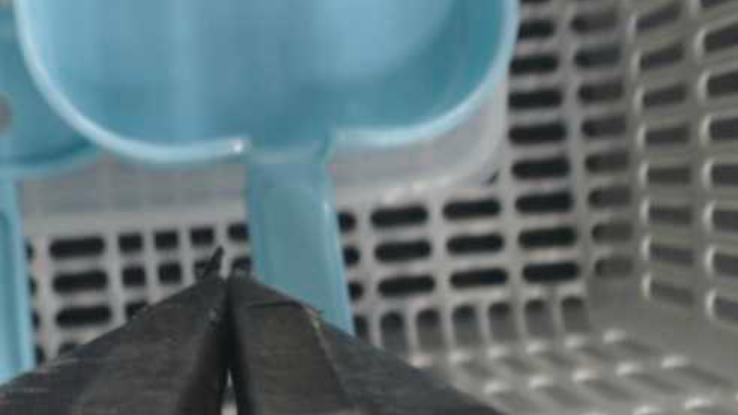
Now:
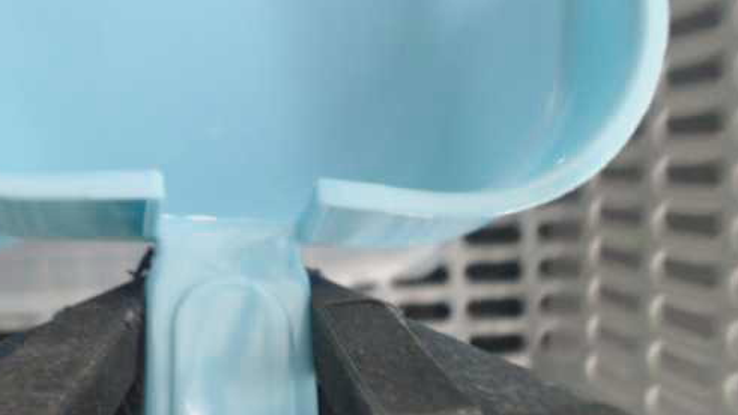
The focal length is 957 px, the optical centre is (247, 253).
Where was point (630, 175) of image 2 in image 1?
[676, 89]
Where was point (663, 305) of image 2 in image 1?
[713, 213]
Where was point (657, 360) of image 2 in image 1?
[712, 265]
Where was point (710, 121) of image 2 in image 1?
out of view
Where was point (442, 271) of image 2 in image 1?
[494, 202]
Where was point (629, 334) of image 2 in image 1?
[682, 245]
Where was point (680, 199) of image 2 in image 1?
[727, 102]
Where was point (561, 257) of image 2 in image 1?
[611, 184]
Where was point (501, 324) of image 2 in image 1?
[554, 251]
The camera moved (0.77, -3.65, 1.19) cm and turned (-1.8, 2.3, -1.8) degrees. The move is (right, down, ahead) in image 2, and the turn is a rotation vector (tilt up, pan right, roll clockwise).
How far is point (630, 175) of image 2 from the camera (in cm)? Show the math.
Same point in image 1: (676, 89)
Lens distortion: small
With the camera's turn undone = (676, 89) rotated by (1.8, -2.3, 1.8) degrees = (638, 74)
Shift in y = 74 - 175 = -101 px
Pixels from centre = 74 - 253 = -179 px
Depth = (focal length * move down - pixels from centre * move ahead) / shift = (957 * (-3.65) - (-179) * 1.19) / (-101) = (-3493.05 - (-213.01)) / (-101) = -3280.04 / (-101) = 32.5 cm
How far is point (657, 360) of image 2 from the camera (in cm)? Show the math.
Same point in image 1: (712, 265)
Lens distortion: small
With the camera's turn undone = (712, 265) rotated by (1.8, -2.3, 1.8) degrees = (665, 249)
Shift in y = 249 - 360 = -111 px
Pixels from centre = 249 - 253 = -4 px
Depth = (focal length * move down - pixels from centre * move ahead) / shift = (957 * (-3.65) - (-4) * 1.19) / (-111) = (-3493.05 - (-4.76)) / (-111) = -3488.29 / (-111) = 31.4 cm
